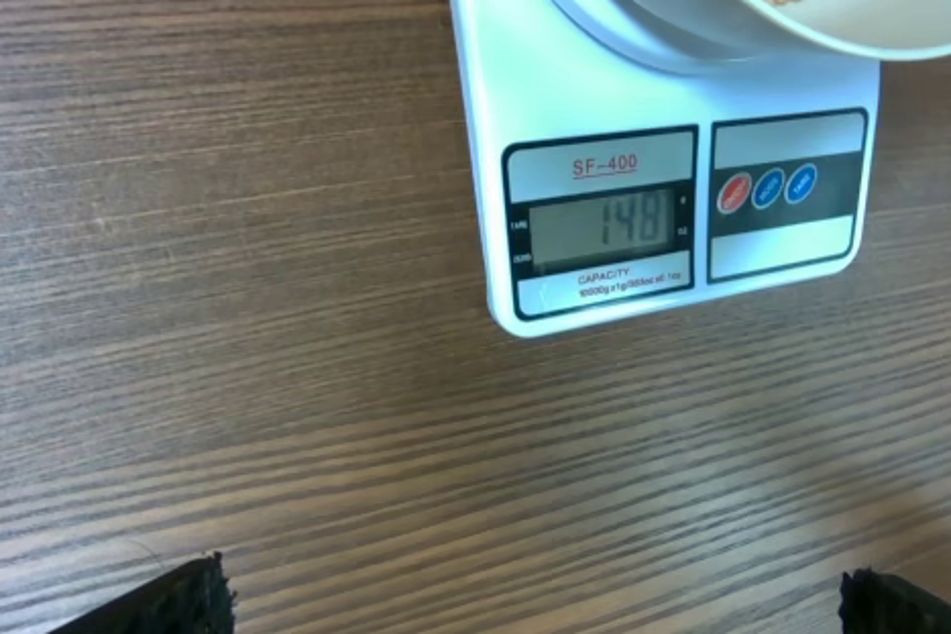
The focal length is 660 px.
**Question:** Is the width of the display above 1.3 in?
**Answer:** no

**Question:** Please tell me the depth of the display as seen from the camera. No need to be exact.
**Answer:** 8 in

